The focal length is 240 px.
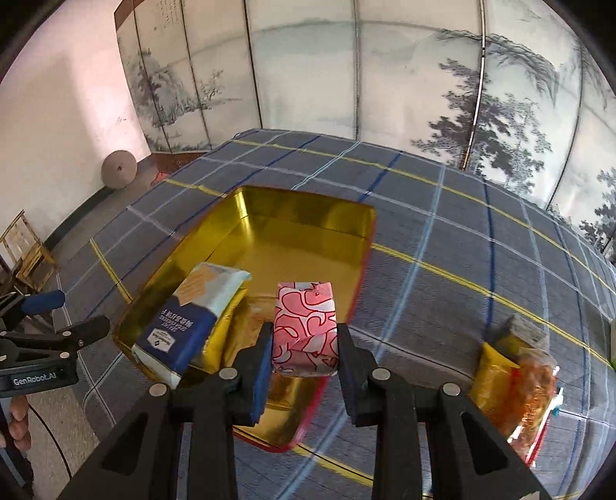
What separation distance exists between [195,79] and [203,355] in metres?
1.542

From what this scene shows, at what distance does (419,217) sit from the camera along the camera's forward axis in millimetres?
299

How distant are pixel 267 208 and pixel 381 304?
0.180m

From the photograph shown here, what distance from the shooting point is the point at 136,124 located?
1.928 metres

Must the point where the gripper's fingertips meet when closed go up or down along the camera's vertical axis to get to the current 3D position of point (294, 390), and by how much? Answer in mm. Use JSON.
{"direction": "down", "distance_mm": 58}

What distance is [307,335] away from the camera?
105mm

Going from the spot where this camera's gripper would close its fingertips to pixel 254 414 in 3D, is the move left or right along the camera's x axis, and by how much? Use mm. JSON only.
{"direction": "left", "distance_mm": 17}

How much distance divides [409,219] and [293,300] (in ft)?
0.812

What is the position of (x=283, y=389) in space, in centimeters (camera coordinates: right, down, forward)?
(-1.5, 9.4, 16.1)

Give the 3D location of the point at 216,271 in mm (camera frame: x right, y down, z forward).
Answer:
(-80, 5, 208)

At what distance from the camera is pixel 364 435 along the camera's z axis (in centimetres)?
13.8

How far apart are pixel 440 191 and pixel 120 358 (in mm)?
514

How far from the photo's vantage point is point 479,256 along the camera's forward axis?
0.245 m

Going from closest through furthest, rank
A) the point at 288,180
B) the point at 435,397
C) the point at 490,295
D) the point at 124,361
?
the point at 435,397, the point at 124,361, the point at 490,295, the point at 288,180

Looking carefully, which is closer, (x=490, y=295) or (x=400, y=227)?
(x=490, y=295)

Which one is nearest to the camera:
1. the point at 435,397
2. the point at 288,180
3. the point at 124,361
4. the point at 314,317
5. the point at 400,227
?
the point at 435,397

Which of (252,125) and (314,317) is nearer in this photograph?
(314,317)

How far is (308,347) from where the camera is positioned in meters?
0.102

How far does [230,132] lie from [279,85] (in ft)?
1.497

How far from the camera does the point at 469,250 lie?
25.3cm

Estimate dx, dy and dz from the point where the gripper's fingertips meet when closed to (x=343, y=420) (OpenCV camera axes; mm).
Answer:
(29, 79, 19)

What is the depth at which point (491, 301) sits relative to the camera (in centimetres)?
20.1

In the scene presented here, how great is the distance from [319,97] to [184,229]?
2.993ft

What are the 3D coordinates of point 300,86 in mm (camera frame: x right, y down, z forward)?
(-14, -806, 836)

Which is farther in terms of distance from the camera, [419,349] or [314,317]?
[419,349]

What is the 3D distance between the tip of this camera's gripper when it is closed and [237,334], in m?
0.094

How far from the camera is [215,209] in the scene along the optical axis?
0.828 feet
